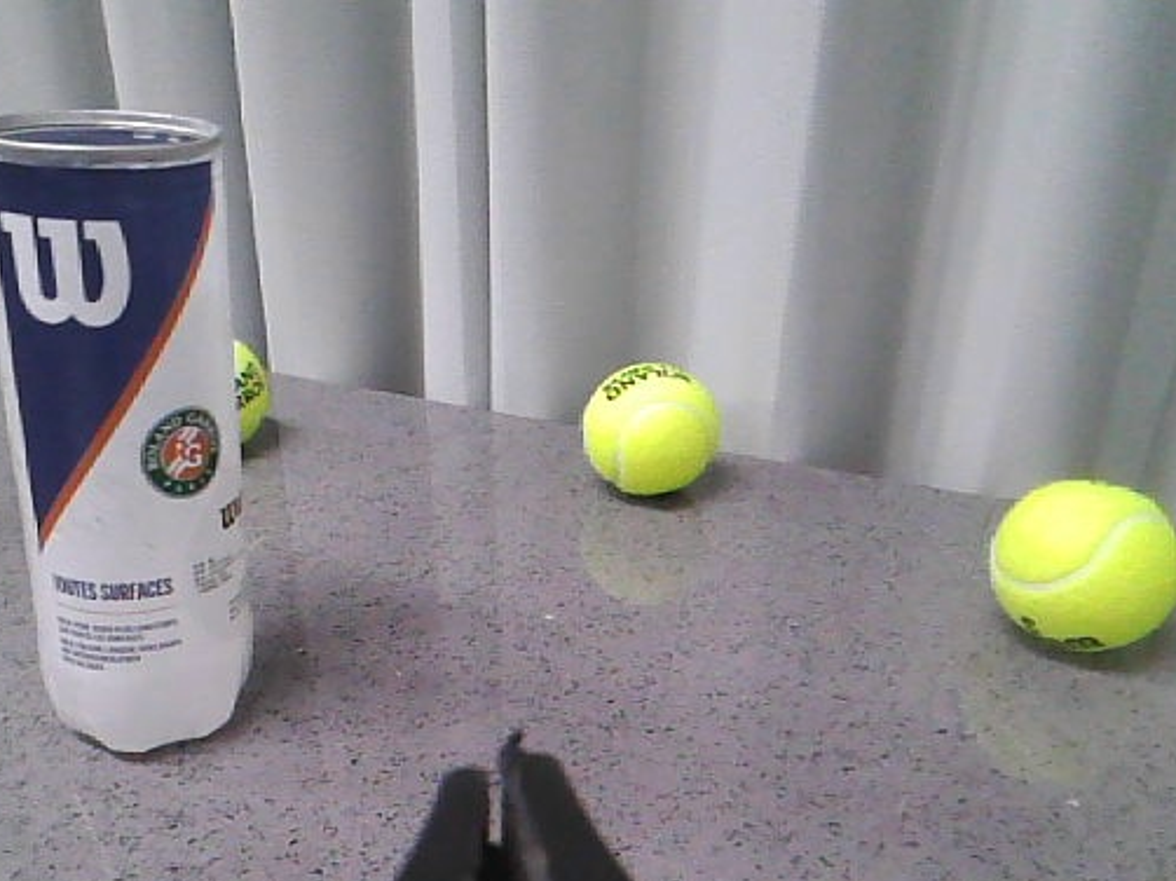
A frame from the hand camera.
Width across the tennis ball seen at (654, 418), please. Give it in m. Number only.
0.07
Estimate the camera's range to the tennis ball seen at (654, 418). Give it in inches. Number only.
22
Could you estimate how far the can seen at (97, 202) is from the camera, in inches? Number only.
12
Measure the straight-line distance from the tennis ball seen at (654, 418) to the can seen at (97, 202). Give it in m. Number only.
0.32
